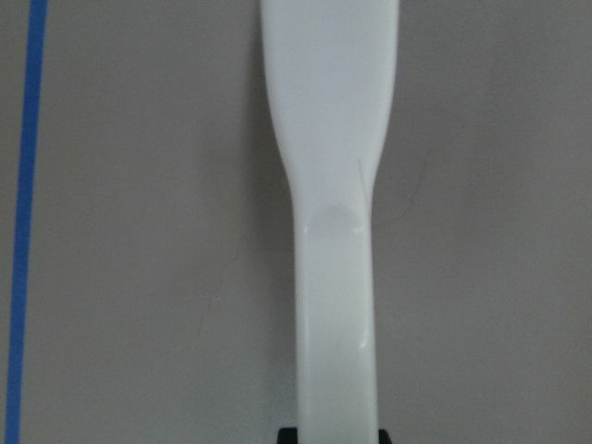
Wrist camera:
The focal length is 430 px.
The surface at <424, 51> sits 24 centimeters from the camera.
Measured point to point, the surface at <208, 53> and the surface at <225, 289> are 14 centimeters apart.
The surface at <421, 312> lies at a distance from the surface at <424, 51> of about 15 centimeters.
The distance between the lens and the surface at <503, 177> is 24 centimeters.
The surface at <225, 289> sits 27 centimeters from the camera.
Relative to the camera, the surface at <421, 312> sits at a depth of 26 centimeters.
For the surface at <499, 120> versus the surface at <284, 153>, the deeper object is the surface at <499, 120>.
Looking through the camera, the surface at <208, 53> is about 25 centimeters away.
